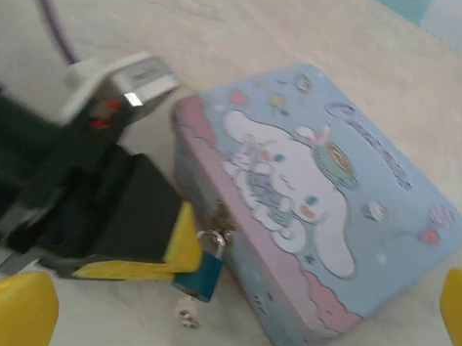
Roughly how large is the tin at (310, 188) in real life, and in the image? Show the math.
True size ≈ 17.2 cm
Endpoints: (243, 81), (383, 305)
Size in the image = √((383 − 243)² + (305 − 81)²) = 264 px
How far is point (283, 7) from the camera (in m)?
0.50
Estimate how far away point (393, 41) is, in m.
0.49
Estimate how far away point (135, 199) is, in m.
0.19
